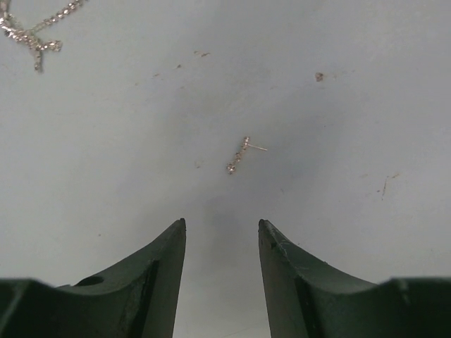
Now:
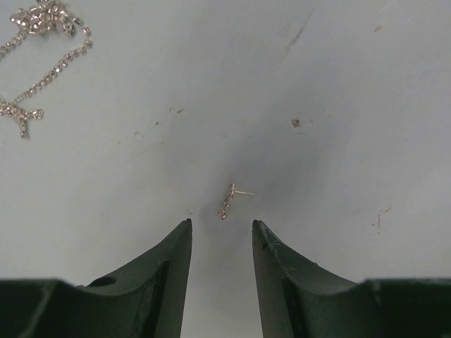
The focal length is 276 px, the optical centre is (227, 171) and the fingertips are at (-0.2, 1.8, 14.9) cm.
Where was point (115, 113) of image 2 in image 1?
[138, 51]
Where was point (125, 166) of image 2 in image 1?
[138, 111]
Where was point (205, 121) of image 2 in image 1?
[229, 67]
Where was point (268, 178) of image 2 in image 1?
[283, 133]
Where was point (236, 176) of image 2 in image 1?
[251, 129]
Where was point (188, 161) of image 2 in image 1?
[205, 109]
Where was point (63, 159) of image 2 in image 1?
[75, 99]
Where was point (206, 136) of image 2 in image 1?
[228, 83]
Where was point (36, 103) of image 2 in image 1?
[55, 33]
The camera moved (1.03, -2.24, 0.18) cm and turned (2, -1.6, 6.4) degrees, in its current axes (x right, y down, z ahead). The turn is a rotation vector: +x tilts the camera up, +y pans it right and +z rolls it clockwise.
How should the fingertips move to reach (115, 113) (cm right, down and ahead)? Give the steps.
In image 1: (138, 51)
Lens distortion: small
Without the rotation = (138, 51) rotated by (-2, 1.6, -6.4) degrees = (136, 73)
Parallax in y = 73 - 113 = -40 px
Pixels from centre = 73 - 171 = -98 px
Depth = (focal length · move down - pixels from centre · move ahead) / parallax = (276 · (-2.24) - (-98) · 0.18) / (-40) = (-618.24 - (-17.64)) / (-40) = -600.6 / (-40) = 15.0 cm
Right of the camera = (x - centre x) · depth / focal length = (115 - 227) · 15.0 / 276 = -6.1 cm
Down from the camera = (y - centre y) · depth / focal length = (113 - 171) · 15.0 / 276 = -3.2 cm
From the fingertips = (right, down, depth) - fingertips = (-6.1, -3.2, 15.0) - (-0.2, 1.8, 14.9) = (-5.9, -5.0, 0.1) cm
If I closed now, would that point be between the fingertips? no
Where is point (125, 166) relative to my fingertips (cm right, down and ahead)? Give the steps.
In image 1: (138, 111)
Lens distortion: small
Without the rotation = (138, 111) rotated by (-2, 1.6, -6.4) degrees = (141, 131)
Parallax in y = 131 - 166 = -35 px
Pixels from centre = 131 - 171 = -40 px
Depth = (focal length · move down - pixels from centre · move ahead) / parallax = (276 · (-2.24) - (-40) · 0.18) / (-35) = (-618.24 - (-7.2)) / (-35) = -611.04 / (-35) = 17.5 cm
Right of the camera = (x - centre x) · depth / focal length = (125 - 227) · 17.5 / 276 = -6.5 cm
Down from the camera = (y - centre y) · depth / focal length = (166 - 171) · 17.5 / 276 = -0.3 cm
From the fingertips = (right, down, depth) - fingertips = (-6.5, -0.3, 17.5) - (-0.2, 1.8, 14.9) = (-6.3, -2.1, 2.6) cm
If I closed now, would that point be between the fingertips? no
